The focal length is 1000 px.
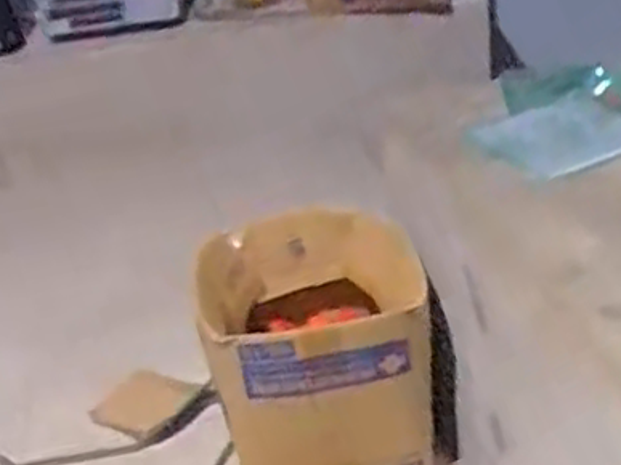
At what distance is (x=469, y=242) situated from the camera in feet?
4.316

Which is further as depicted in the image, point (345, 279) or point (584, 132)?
point (345, 279)

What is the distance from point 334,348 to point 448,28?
5.331 feet

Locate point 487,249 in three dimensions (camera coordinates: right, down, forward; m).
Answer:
(0.231, 0.022, 1.307)

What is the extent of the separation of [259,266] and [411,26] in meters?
1.378

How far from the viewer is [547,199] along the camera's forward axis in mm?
1283

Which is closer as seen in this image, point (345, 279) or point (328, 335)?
point (328, 335)

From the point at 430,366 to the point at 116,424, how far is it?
63.0cm

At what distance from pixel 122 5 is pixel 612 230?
1952mm

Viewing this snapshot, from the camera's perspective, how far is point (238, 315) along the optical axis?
1.768 metres

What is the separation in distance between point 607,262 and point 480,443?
30.3cm

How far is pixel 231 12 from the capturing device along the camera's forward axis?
112.24 inches

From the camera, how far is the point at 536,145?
1.391 meters

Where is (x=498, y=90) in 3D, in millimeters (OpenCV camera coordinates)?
(303, -229, 1617)

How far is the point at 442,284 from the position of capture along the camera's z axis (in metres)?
1.361

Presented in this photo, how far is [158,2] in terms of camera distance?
280.0 cm

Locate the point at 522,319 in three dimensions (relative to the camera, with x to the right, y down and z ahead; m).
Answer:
(0.276, 0.114, 1.295)

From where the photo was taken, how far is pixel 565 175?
128.8 centimetres

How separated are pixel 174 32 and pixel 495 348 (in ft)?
5.850

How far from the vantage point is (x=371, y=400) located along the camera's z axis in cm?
139.1

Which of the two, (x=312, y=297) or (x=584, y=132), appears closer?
(x=584, y=132)
